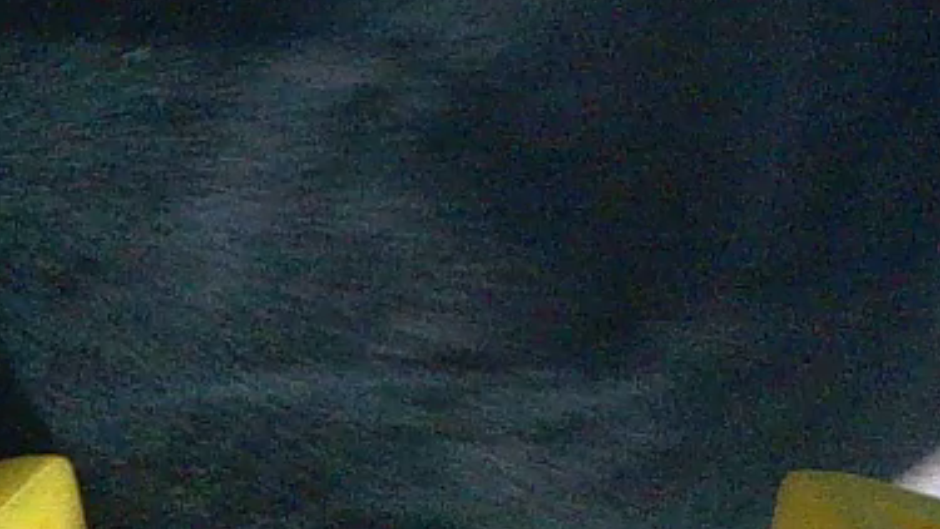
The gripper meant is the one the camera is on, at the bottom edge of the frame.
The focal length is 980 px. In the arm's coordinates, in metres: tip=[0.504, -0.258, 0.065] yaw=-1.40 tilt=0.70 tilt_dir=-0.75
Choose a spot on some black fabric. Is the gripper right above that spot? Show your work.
Black fabric: pixel (337, 56)
Spot straight below the gripper: (353, 473)
Error right in the image ≈ -0.003 m
Error up in the image ≈ 0.044 m
Image right, in the arm's axes = (cos(yaw), sin(yaw)) = (cos(-1.40), sin(-1.40)) = (0.170, -0.985)
Image up, in the arm's axes = (-sin(yaw), cos(yaw)) = (0.985, 0.170)
Move = error right × image right + error up × image up = -0.003 × (0.170, -0.985) + 0.044 × (0.985, 0.170) = (0.043, 0.010) m
Target = tip + move = (0.504, -0.258) + (0.043, 0.010) = (0.547, -0.248) m
Distance to move = √(0.043² + 0.010²) = 0.044 m
Lined up (within 0.02 m)? 0.044 ≥ 0.02, so no
